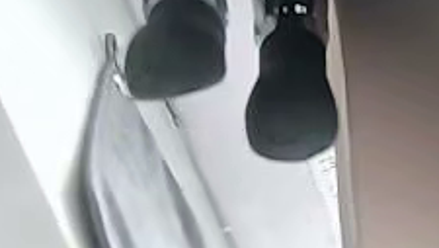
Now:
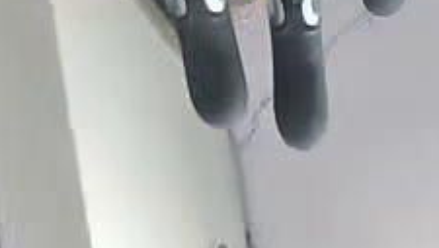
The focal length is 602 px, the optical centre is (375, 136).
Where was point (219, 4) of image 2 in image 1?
moved
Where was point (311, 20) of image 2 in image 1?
moved
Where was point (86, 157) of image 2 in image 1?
out of view
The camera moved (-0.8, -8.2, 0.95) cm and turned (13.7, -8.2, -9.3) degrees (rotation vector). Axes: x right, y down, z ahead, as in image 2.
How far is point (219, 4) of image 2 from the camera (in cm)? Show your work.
In image 1: it moved, so can't triangulate
Depth ≈ 13.3 cm
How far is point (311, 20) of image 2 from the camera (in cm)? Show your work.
In image 1: it moved, so can't triangulate
Depth ≈ 13.1 cm
